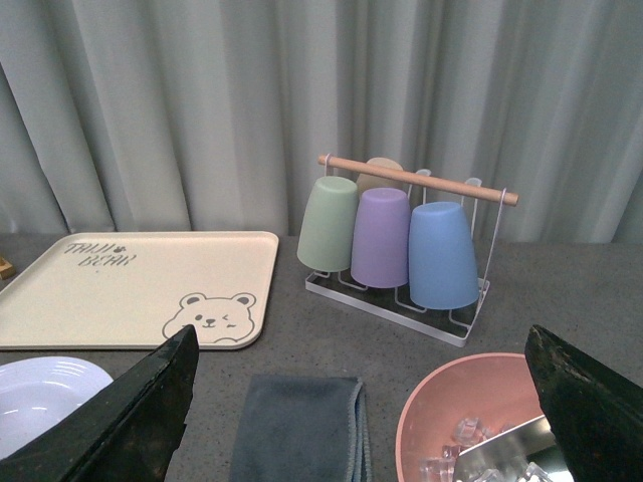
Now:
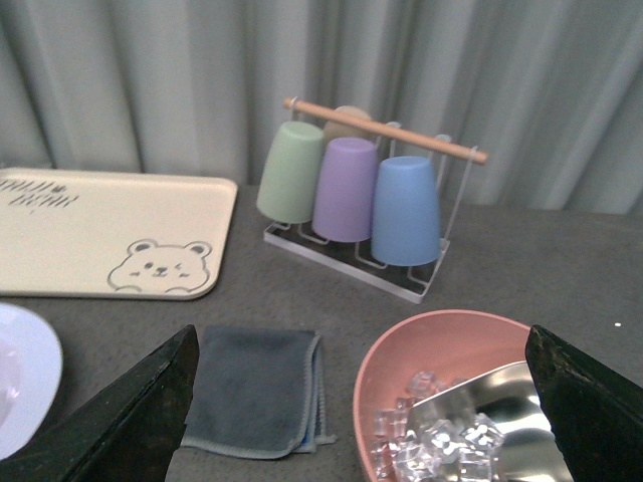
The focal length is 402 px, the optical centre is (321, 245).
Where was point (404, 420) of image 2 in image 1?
[451, 469]
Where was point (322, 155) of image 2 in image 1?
[356, 206]
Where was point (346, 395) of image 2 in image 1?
[391, 443]
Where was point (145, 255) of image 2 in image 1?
[195, 308]
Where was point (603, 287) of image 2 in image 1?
out of view
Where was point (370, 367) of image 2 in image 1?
[411, 413]
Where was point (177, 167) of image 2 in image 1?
[223, 223]
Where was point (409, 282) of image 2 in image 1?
[451, 325]
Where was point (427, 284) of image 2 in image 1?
[469, 327]
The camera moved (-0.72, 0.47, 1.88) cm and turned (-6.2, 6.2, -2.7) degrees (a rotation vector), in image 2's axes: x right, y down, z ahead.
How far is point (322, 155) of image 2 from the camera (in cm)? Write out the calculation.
Match in image 1: (356, 206)
Lens distortion: small
Corrected for the turn = (356, 206) rotated by (6.2, -6.2, 2.7) degrees = (315, 162)
Shift in x = 315 - 322 = -7 px, too small to triangulate
Depth by eye ≈ 46.3 cm
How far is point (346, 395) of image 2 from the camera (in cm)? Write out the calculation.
Match in image 1: (391, 443)
Lens distortion: small
Corrected for the turn = (391, 443) rotated by (6.2, -6.2, 2.7) degrees = (337, 391)
Shift in x = 337 - 346 = -9 px, too small to triangulate
Depth by eye ≈ 37.4 cm
